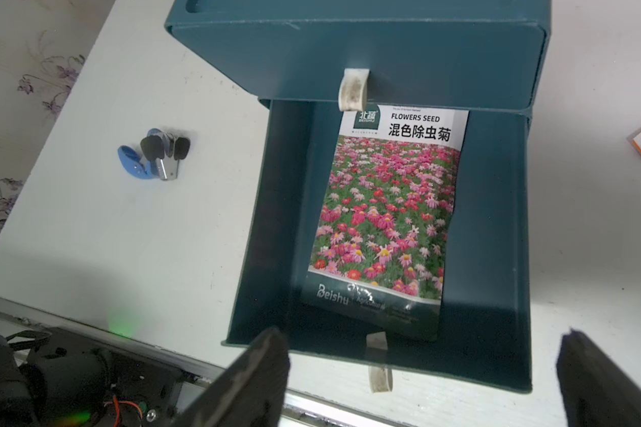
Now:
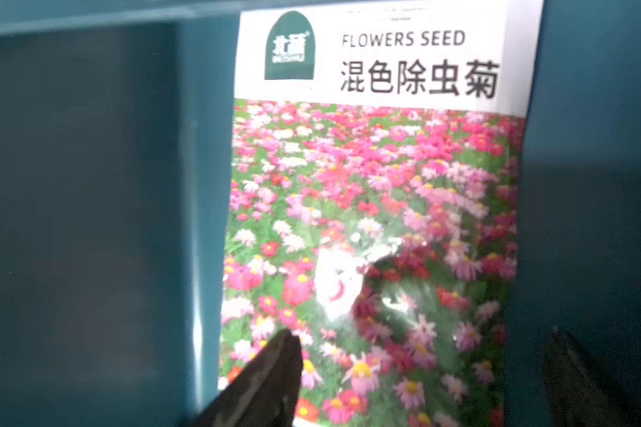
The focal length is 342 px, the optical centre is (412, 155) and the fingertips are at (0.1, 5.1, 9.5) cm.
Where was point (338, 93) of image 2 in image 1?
[387, 136]
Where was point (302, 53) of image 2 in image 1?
[373, 118]
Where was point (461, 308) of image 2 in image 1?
[430, 219]
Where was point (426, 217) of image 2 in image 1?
[419, 185]
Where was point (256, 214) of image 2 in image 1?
[341, 185]
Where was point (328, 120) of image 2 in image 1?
[382, 146]
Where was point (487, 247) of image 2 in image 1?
[441, 197]
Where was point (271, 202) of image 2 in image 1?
[350, 180]
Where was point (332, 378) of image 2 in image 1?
[370, 257]
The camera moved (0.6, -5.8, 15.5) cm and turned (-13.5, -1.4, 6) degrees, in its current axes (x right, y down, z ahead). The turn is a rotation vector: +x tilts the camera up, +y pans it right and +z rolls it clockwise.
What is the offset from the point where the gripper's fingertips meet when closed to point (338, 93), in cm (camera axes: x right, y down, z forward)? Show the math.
In image 1: (387, 136)
Lens distortion: small
Without the rotation = (387, 136) rotated by (13.5, 1.4, -6) degrees = (388, 55)
Parallax in x = 388 − 338 = 50 px
Pixels from centre = 388 − 412 = -24 px
Depth = (focal length × move right − pixels from centre × move ahead) ÷ parallax = (342 × 0.6 − (-24) × 15.5) ÷ 50 = (205.2 − (-372)) ÷ 50 = 577.2 ÷ 50 = 11.5 cm
Right of the camera ≈ -2.5 cm
Down from the camera ≈ -1.9 cm
From the fingertips = (right, down, depth) − fingertips = (-2.5, -1.9, 11.5) − (0.1, 5.1, 9.5) = (-2.6, -7.0, 2.0) cm
Would closing now pinch that exact spot? no
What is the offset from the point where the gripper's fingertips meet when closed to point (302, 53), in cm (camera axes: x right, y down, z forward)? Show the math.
In image 1: (373, 118)
Lens distortion: small
Without the rotation = (373, 118) rotated by (13.5, 1.4, -6) degrees = (371, 37)
Parallax in x = 371 − 302 = 69 px
Pixels from centre = 371 − 412 = -41 px
Depth = (focal length × move right − pixels from centre × move ahead) ÷ parallax = (342 × 0.6 − (-41) × 15.5) ÷ 69 = (205.2 − (-635.5)) ÷ 69 = 840.7 ÷ 69 = 12.2 cm
Right of the camera ≈ -3.9 cm
Down from the camera ≈ -3.4 cm
From the fingertips = (right, down, depth) − fingertips = (-3.9, -3.4, 12.2) − (0.1, 5.1, 9.5) = (-4.0, -8.5, 2.7) cm
Would closing now pinch that exact spot? no
